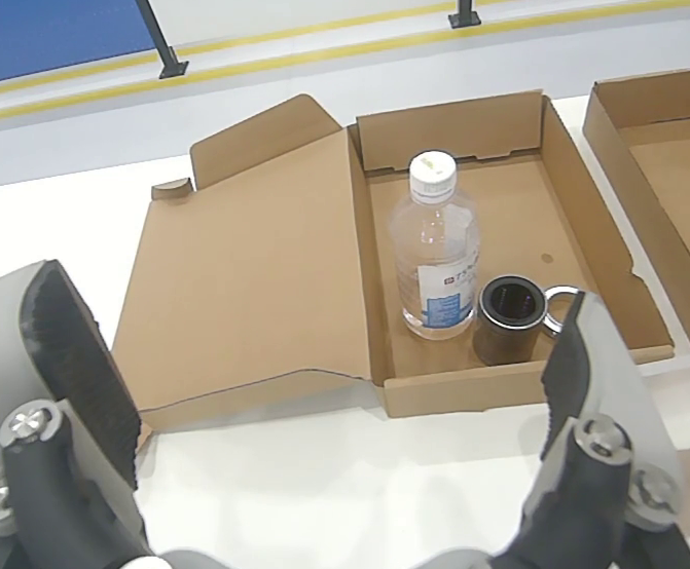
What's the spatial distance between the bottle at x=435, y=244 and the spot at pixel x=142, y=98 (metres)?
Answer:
2.445 m
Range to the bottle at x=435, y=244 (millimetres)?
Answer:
348 mm
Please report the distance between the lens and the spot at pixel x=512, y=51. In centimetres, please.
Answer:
209.4 cm
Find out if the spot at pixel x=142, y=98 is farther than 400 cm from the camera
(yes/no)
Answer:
No
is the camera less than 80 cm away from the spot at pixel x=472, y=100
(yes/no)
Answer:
Yes
